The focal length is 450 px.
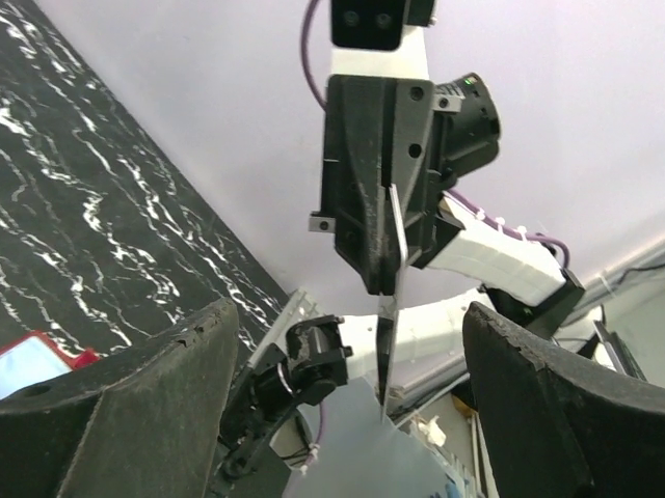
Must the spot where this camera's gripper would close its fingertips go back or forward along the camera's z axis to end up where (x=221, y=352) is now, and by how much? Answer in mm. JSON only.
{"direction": "back", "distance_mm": 18}

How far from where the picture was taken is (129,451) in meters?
0.079

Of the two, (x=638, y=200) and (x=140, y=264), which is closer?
(x=140, y=264)

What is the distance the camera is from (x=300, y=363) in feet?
1.706

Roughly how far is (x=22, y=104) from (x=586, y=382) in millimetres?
701

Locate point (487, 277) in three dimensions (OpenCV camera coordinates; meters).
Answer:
(0.161, 0.030, 0.458)

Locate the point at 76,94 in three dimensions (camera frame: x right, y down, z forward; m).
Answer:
(-0.378, -0.228, 0.681)

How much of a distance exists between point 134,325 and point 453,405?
852 mm

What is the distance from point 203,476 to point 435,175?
8.14 inches

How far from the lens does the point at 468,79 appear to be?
0.331 metres

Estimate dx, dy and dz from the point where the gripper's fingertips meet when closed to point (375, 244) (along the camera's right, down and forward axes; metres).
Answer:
(0.015, -0.021, 0.062)

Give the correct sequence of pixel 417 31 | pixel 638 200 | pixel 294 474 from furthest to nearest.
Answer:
pixel 638 200
pixel 294 474
pixel 417 31

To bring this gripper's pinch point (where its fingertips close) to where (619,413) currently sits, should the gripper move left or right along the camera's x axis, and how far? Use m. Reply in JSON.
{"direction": "right", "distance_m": 0.034}

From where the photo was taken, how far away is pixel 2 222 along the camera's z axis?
18.24 inches

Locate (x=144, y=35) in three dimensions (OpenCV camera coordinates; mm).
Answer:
(-308, -352, 754)

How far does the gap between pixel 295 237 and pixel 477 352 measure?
2.284 ft

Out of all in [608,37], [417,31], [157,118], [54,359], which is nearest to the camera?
[417,31]

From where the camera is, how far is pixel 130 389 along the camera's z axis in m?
0.079

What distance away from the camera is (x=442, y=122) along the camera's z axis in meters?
0.269

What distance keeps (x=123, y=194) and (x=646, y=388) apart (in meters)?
0.662

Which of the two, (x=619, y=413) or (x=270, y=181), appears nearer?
(x=619, y=413)

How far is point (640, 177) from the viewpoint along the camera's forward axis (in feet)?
2.214

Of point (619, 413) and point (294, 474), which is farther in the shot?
point (294, 474)

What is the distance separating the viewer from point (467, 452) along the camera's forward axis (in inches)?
39.77

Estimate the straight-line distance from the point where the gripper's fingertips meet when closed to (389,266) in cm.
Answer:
6.3

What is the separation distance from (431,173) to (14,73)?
61.4 centimetres

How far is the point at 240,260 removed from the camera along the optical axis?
76.6 centimetres
